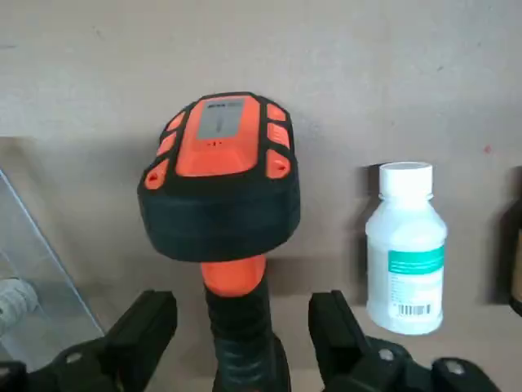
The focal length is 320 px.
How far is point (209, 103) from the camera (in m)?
0.171
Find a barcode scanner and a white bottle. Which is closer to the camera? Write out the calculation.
Barcode scanner: pixel (218, 189), depth ≈ 11.5 cm
White bottle: pixel (406, 233), depth ≈ 17.6 cm
Comparison: 11.5 < 17.6
Closer to the camera: barcode scanner
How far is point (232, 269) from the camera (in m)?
0.135
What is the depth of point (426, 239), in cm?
17.4
